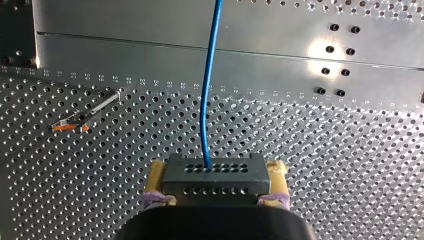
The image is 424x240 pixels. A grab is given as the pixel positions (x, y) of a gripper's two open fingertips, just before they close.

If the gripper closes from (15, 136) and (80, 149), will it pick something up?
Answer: No

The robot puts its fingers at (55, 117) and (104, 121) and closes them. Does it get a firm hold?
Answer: Yes

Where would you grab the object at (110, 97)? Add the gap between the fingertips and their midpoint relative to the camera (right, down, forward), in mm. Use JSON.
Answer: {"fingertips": [[48, 117], [110, 122]], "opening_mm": 66, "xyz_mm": [-145, -9, 328]}

